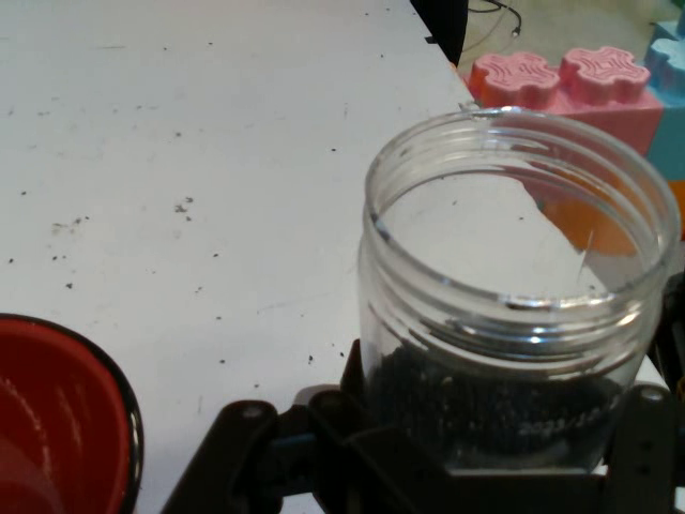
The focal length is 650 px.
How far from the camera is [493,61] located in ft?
3.288

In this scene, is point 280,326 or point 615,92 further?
point 615,92

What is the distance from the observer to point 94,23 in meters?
0.632

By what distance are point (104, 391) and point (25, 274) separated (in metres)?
0.164

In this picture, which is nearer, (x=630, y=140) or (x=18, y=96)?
(x=18, y=96)

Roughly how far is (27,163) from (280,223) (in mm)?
191

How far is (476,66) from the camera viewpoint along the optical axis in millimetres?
997

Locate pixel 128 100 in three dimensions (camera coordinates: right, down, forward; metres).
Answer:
(-0.171, -0.125, 0.521)

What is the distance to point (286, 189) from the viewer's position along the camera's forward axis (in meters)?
0.436

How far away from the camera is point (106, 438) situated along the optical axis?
239 millimetres

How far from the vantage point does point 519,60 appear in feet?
3.292

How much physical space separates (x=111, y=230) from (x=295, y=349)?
15.1 centimetres

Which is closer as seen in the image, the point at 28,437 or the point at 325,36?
the point at 28,437

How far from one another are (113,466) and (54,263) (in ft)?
0.626

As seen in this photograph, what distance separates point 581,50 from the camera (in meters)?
1.011

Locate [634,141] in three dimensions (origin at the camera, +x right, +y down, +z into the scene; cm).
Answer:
(45.5, -18.0, 102.0)

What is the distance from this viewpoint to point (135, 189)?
1.423ft
